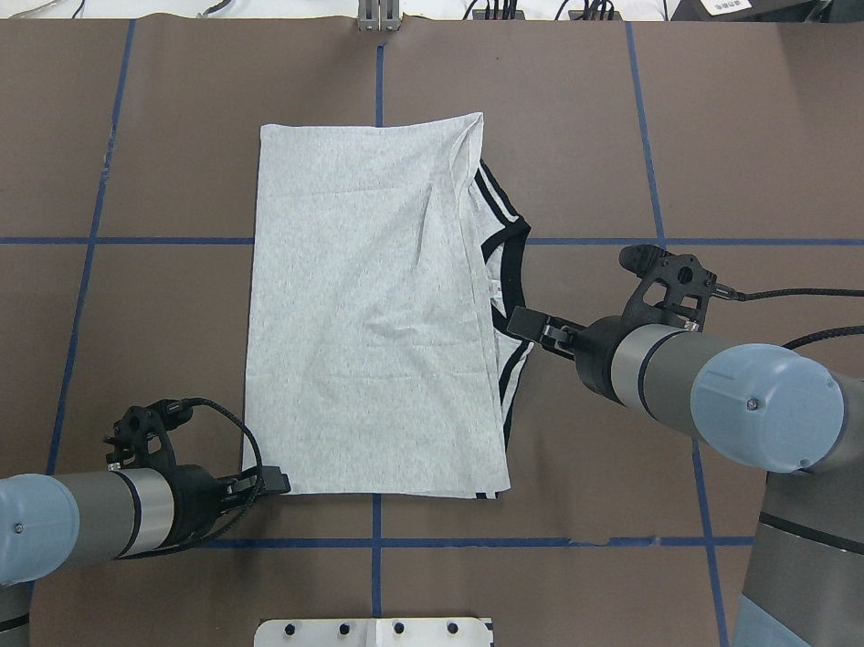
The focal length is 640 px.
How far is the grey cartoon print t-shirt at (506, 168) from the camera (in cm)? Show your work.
True span: about 18.2 cm
Edges: (480, 112), (531, 224)
Apparent span = sqrt((531 - 480)^2 + (224 - 112)^2) = 123 px
Distance = focal length * true span / apparent span = 640 * 18.2 / 123 = 94.7 cm
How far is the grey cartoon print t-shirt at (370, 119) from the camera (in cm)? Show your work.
True span: about 32.4 cm
Edges: (260, 126), (480, 112)
Apparent span = sqrt((480 - 260)^2 + (126 - 112)^2) = 220 px
Distance = focal length * true span / apparent span = 640 * 32.4 / 220 = 94.3 cm
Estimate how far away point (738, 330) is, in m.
0.857
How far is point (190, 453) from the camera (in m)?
0.792
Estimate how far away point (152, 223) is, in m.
0.902
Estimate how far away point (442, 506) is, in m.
0.772
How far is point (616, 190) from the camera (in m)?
0.933
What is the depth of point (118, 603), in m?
0.732
